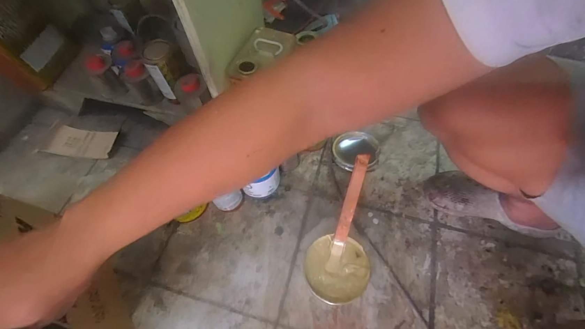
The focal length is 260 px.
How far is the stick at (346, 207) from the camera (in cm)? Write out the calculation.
Edges: (363, 154), (331, 272)
Real size ≈ 24.8 cm
Apparent size = √((363 - 331)² + (272 - 154)²) = 122 px
Depth = focal length × real size / apparent size = 260 × 24.8 / 122 = 52.9 cm
